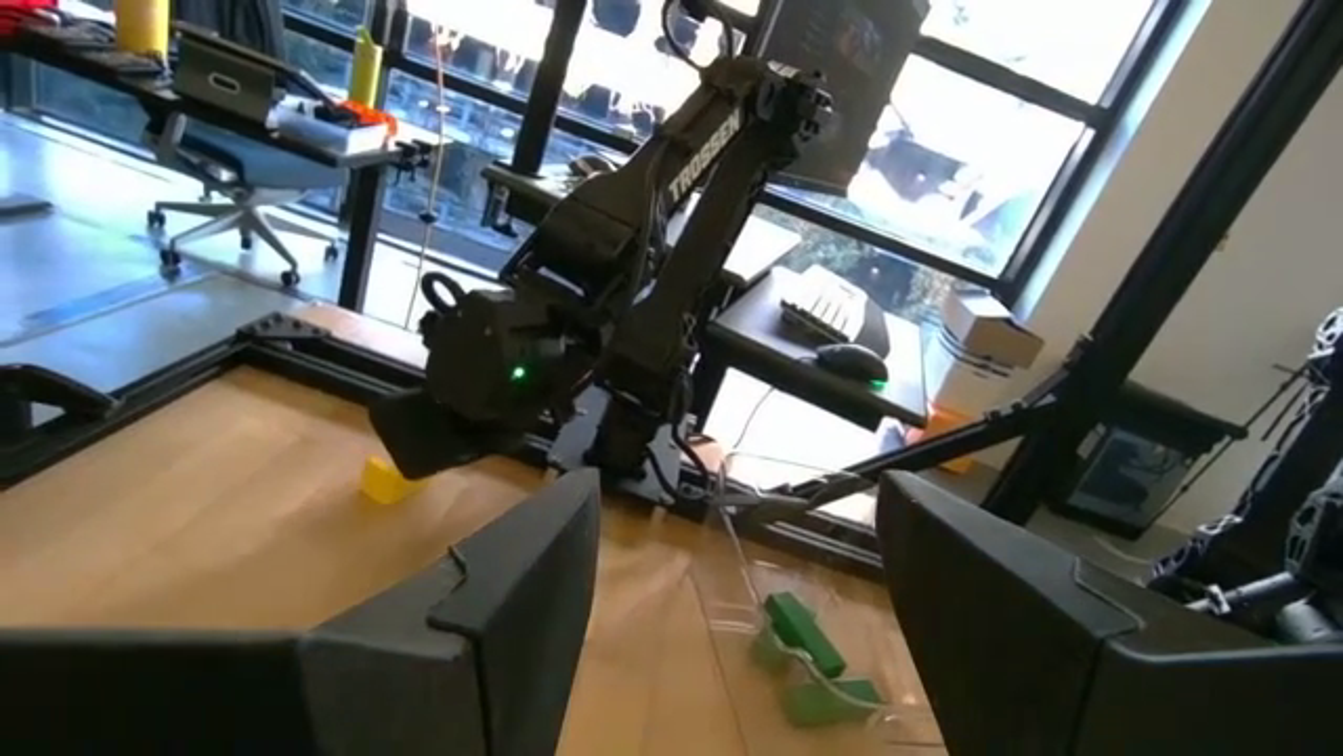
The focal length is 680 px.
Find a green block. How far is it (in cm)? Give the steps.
Location: (800, 631)
Endpoints: (766, 597), (842, 673)
Apparent size = sqrt((842 - 766)^2 + (673 - 597)^2) = 107 px
Physical size ≈ 7.8 cm
Depth = focal length * physical size / apparent size = 680 * 7.8 / 107 = 49.6 cm
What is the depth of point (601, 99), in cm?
299.3
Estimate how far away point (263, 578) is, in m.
0.434
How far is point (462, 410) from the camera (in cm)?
42.4
